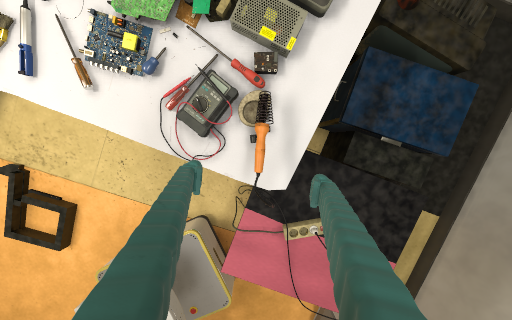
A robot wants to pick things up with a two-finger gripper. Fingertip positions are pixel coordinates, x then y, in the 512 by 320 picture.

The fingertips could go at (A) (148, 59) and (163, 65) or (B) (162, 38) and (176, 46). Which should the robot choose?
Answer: A

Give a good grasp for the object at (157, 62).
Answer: [[145, 58], [164, 70]]

